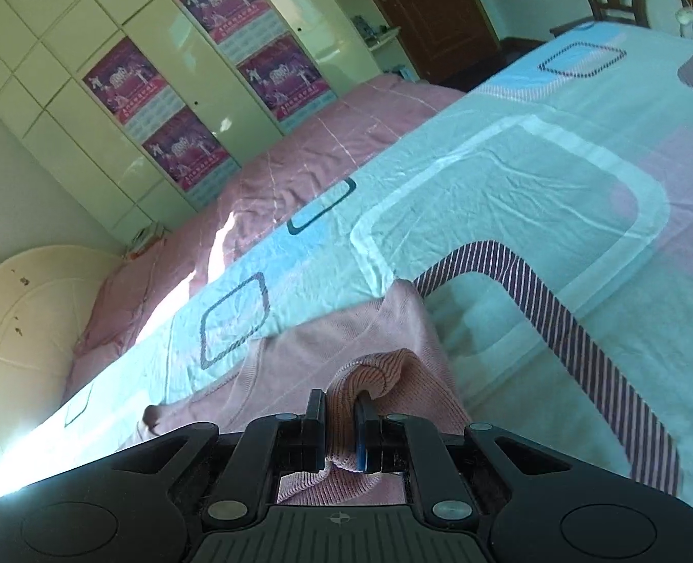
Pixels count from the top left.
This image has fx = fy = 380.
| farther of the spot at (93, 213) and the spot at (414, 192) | The spot at (93, 213) |
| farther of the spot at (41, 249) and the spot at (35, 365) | The spot at (41, 249) |
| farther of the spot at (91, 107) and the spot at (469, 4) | The spot at (469, 4) |
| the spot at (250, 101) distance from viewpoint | 2.09 meters |
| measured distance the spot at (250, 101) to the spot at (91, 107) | 1.02 meters |
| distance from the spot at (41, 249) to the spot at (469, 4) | 3.39 meters |
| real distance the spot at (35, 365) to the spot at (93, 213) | 1.34 meters |
